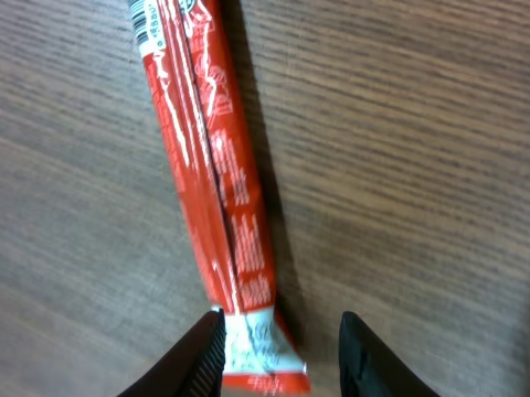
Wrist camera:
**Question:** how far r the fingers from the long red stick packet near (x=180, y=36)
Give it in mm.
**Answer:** 85 mm

